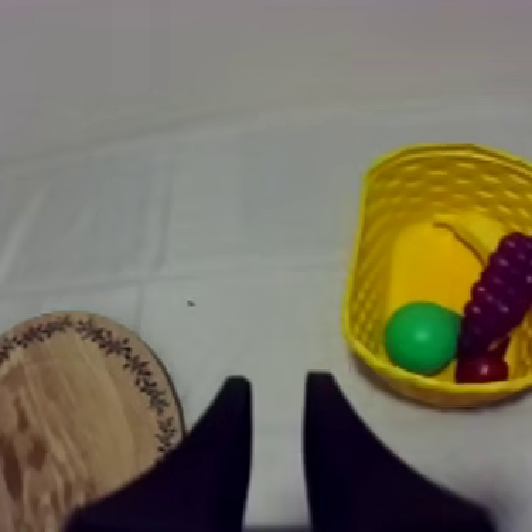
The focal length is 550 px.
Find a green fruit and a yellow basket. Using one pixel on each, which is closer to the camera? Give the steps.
Green fruit: at (423, 327), depth ≈ 44.0 cm
Yellow basket: at (429, 181), depth ≈ 50.1 cm
Compare the depths: 44.0 < 50.1
Answer: green fruit
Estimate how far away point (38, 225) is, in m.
0.639
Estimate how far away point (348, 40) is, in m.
0.569
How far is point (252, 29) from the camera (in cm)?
55.7
